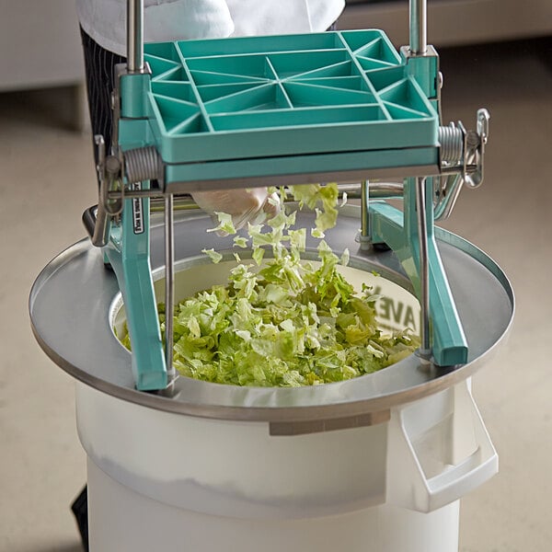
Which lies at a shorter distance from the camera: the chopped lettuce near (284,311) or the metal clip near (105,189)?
the metal clip

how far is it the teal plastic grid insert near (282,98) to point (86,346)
0.42 meters

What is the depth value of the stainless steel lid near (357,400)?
1.94 meters

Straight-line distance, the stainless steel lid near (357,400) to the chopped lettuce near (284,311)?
0.39 meters

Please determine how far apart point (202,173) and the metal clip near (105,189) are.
0.13 meters

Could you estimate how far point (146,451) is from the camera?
2.06 meters

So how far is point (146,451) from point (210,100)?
0.46 meters

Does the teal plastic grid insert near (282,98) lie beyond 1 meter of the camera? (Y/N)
Y

